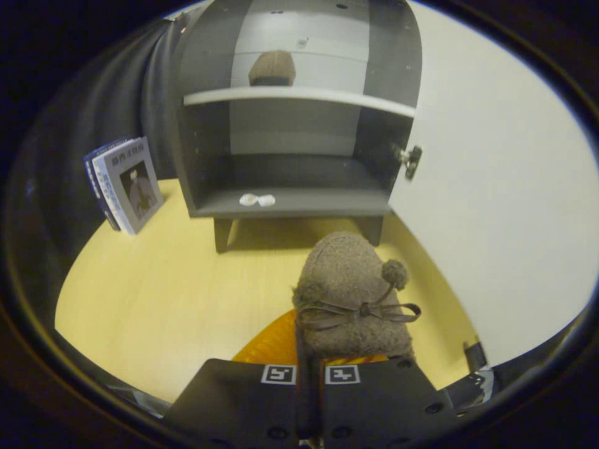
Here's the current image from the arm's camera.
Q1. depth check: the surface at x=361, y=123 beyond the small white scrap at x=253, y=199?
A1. yes

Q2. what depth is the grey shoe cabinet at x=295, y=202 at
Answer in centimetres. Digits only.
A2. 32.7

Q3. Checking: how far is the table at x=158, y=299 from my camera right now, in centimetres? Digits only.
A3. 28.1

